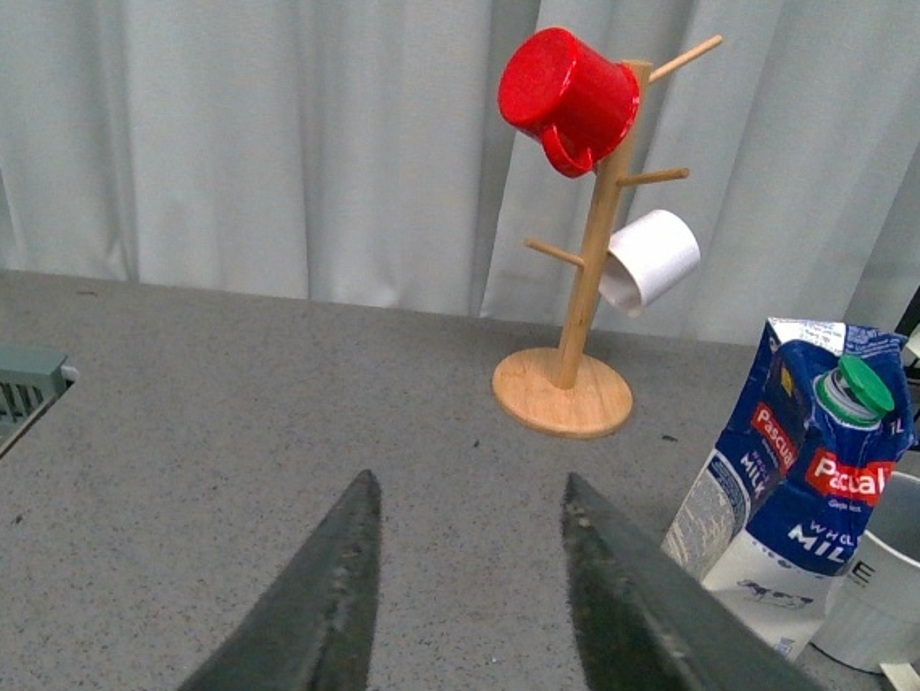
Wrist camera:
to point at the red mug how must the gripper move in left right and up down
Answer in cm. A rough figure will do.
right 9 cm / up 2 cm
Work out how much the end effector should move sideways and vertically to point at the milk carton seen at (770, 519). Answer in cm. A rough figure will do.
right 17 cm / down 15 cm
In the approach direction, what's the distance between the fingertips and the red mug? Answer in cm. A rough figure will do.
approximately 35 cm
